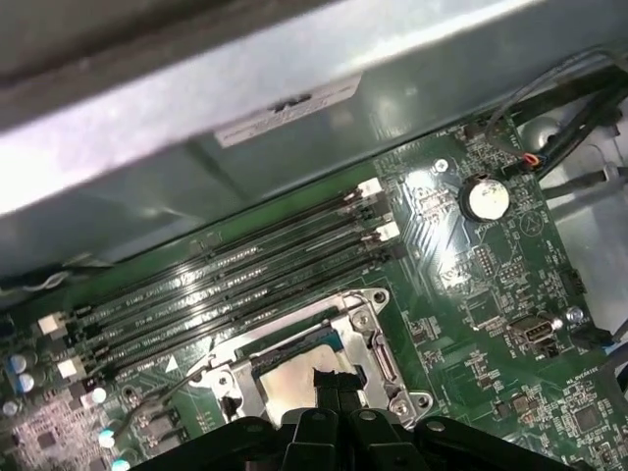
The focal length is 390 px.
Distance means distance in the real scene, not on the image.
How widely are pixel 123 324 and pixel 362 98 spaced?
0.496 ft

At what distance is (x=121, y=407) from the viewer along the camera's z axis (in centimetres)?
18.2

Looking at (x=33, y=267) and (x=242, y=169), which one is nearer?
(x=242, y=169)

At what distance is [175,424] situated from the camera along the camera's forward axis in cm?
17.9

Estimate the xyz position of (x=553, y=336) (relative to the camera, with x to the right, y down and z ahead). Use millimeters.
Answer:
(122, 48, 194)

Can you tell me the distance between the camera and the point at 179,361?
18.3 centimetres

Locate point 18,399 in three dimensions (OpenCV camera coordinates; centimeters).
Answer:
(-13.7, 7.4, 17.9)

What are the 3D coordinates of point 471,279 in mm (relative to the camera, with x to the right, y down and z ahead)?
(78, 19, 191)

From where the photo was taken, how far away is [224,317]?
183 mm

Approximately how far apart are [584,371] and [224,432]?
18.7 centimetres

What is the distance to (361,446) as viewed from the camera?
0.099 meters

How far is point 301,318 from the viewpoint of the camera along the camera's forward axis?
185 mm

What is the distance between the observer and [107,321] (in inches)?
6.98

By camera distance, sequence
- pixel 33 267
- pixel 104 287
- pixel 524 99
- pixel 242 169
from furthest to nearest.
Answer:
pixel 524 99
pixel 104 287
pixel 33 267
pixel 242 169

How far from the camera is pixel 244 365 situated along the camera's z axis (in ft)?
0.583

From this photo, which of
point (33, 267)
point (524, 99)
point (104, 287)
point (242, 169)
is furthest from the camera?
point (524, 99)

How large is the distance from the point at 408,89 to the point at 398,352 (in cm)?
13.1

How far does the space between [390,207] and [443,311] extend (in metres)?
0.061

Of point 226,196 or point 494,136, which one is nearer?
point 226,196

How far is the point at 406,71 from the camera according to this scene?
8.2cm

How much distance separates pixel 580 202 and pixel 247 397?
0.202 m

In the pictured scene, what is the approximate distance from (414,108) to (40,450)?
219mm
